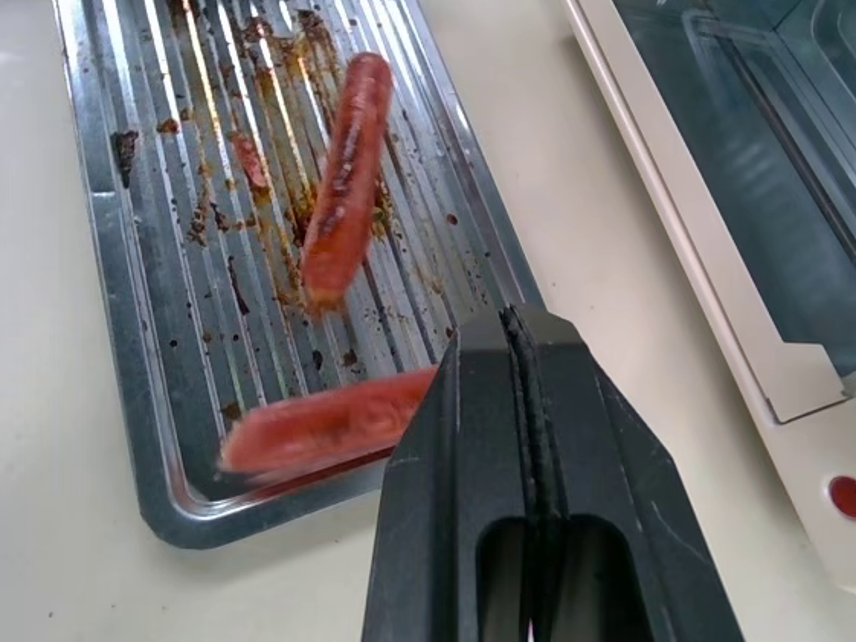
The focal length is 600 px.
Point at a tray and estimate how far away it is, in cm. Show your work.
Location: (208, 35)
Opposite edges: (96, 234), (484, 167)
Size in pixels = sqrt((484 - 96)**2 + (234 - 167)**2) = 394 px
True size ~ 15.7 cm
Distance = focal length * true size / size in pixels = 600 * 15.7 / 394 = 23.9 cm
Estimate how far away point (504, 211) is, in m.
0.272
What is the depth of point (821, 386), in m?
0.233
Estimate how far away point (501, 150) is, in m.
0.305
